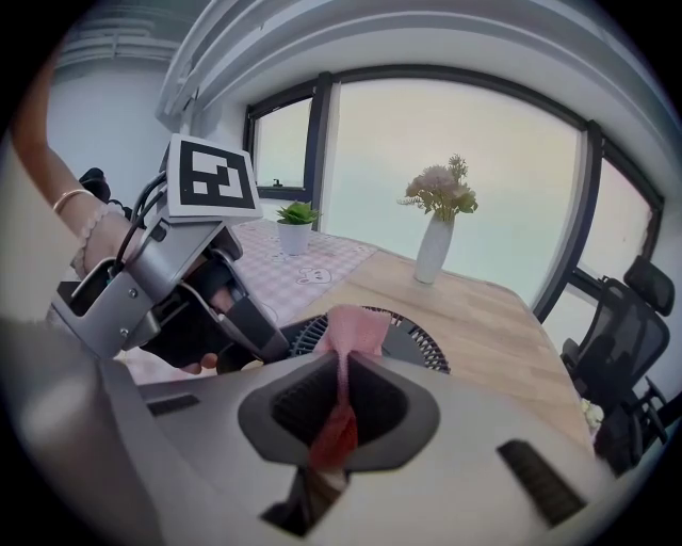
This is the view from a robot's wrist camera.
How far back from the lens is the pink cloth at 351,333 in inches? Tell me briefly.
The camera is 4.3 inches from the pink cloth at 351,333.
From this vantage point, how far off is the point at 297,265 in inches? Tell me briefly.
The depth is 17.1 inches.
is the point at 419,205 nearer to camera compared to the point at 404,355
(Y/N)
N
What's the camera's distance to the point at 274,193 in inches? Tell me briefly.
The camera is 50.1 inches from the point at 274,193.
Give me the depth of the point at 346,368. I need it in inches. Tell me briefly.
Estimated at 3.9 inches.
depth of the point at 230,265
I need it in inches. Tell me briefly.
3.6 inches from the camera.
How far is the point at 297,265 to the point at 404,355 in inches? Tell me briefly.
Roughly 14.4 inches.
